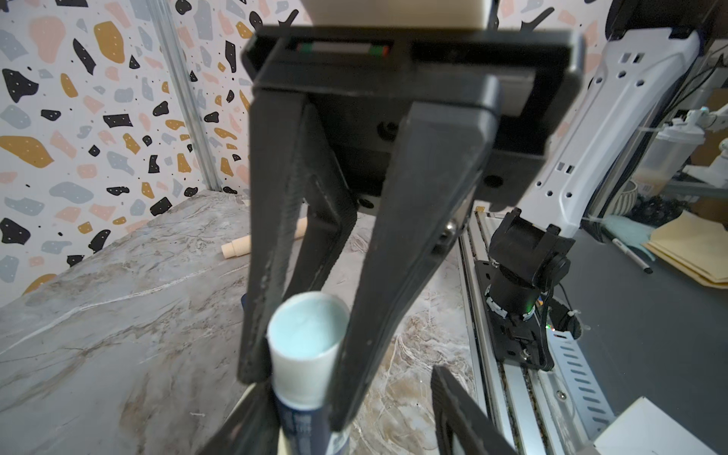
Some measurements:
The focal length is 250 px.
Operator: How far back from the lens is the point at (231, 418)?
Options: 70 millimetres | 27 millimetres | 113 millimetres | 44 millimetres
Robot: 70 millimetres
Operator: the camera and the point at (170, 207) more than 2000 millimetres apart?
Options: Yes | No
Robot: No
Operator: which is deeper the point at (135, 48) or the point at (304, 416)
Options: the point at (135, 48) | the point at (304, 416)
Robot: the point at (135, 48)
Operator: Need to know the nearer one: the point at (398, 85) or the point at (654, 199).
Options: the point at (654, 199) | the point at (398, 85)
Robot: the point at (398, 85)
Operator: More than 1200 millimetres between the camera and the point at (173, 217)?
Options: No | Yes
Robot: No
